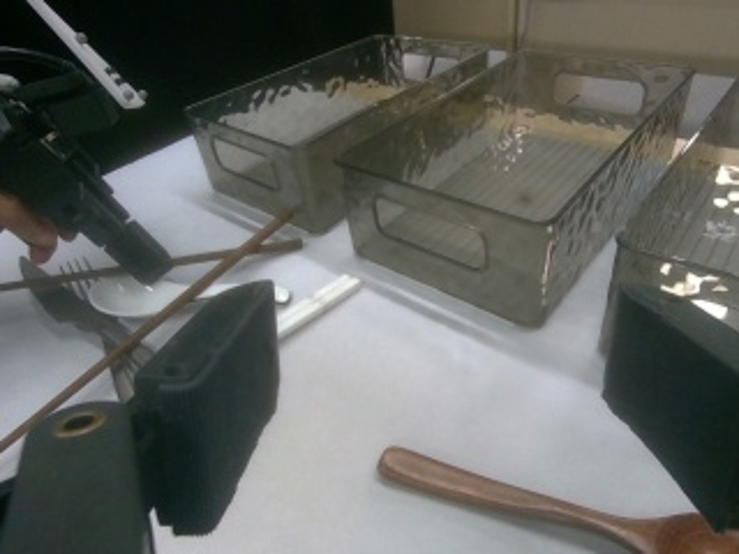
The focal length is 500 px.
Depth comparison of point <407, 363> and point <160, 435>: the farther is point <407, 363>.
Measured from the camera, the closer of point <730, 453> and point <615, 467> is point <730, 453>.
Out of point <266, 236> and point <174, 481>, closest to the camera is point <174, 481>.
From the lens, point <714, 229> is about 33.9 cm away.
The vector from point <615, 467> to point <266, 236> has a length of 28.0 cm.
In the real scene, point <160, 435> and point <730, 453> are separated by 7.6 cm, point to point.
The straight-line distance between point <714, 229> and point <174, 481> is 38.7 cm.
